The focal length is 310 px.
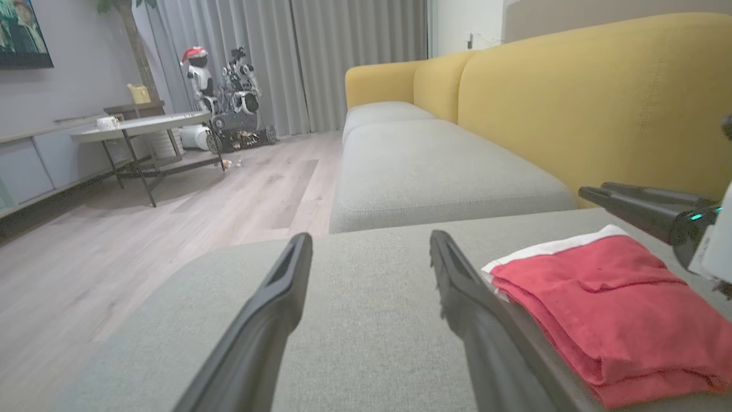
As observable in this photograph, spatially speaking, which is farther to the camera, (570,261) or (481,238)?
(481,238)

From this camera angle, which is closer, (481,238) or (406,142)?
(481,238)

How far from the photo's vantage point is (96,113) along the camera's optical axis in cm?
243.1

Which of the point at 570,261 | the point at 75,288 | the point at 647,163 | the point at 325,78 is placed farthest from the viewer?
the point at 325,78

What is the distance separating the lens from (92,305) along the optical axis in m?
0.966

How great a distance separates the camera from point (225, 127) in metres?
3.068

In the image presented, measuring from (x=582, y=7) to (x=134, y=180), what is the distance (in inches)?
114.79

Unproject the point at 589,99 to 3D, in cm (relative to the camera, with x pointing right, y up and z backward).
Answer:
(49.8, 23.8, -66.7)

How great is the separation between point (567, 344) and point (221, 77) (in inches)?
156.03

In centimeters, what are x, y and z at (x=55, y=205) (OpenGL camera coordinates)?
(-208.4, 0.4, -197.9)

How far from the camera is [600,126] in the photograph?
63.9 centimetres

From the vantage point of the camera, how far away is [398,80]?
2701 millimetres

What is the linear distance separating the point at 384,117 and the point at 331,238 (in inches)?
57.35

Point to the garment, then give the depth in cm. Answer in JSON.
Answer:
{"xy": [618, 314], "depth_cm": 21.9}

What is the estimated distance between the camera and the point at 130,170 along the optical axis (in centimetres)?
234.2

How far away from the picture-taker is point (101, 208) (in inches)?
72.59

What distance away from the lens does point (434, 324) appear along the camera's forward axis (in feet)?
0.925

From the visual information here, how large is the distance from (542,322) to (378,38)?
12.192ft

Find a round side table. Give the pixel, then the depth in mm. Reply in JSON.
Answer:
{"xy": [139, 127], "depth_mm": 1669}
